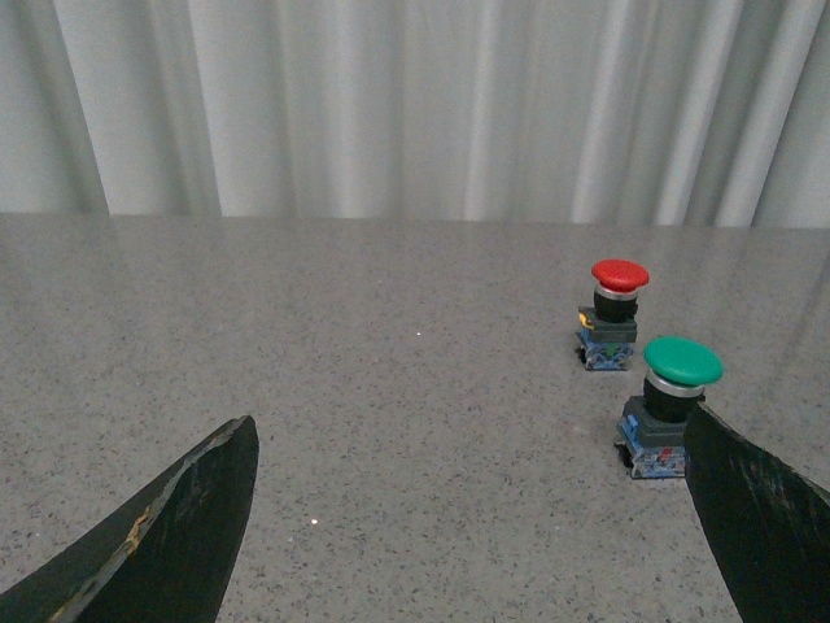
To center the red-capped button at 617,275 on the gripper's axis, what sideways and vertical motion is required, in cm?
right by 13.1; down by 8.2
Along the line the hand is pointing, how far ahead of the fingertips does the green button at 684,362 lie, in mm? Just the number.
142
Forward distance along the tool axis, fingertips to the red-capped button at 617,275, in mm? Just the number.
244
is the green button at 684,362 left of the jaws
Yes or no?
no
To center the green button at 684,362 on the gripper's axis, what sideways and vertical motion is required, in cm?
right by 13.1; down by 8.4
